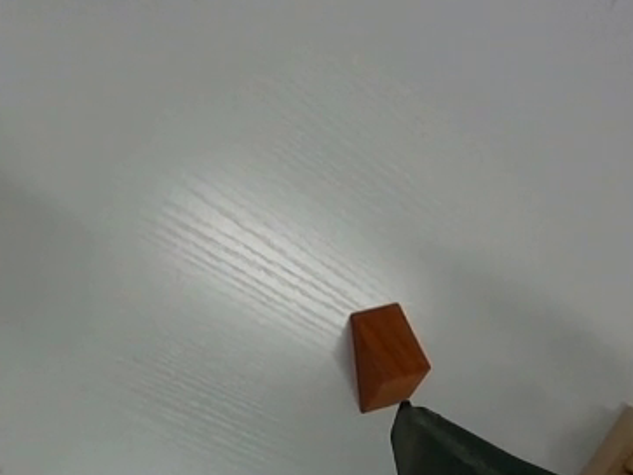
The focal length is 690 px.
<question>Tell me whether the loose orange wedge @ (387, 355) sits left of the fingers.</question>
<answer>No.</answer>
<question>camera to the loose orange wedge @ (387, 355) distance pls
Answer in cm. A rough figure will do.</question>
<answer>36cm.</answer>
